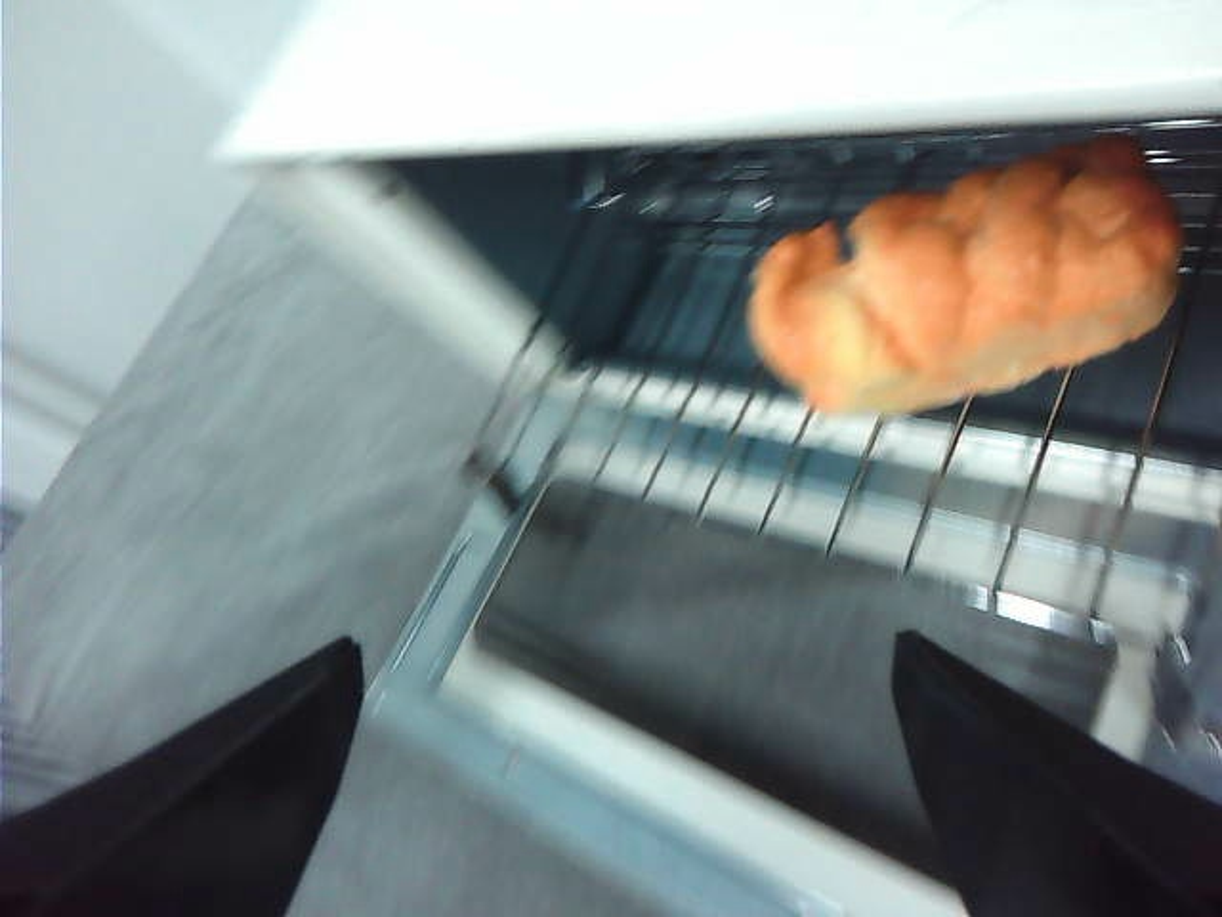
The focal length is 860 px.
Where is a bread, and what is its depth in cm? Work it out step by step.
Location: (1003, 277)
Opposite edges: (940, 193), (995, 390)
Size in pixels = sqrt((995 - 940)^2 + (390 - 193)^2) = 205 px
Real size ≈ 5.3 cm
Distance = focal length * real size / size in pixels = 860 * 5.3 / 205 = 22.2 cm
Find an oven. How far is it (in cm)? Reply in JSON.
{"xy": [642, 650], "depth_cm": 35.5}
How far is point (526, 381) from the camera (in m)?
0.399
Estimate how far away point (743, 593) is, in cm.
34.4
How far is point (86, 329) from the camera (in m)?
1.321
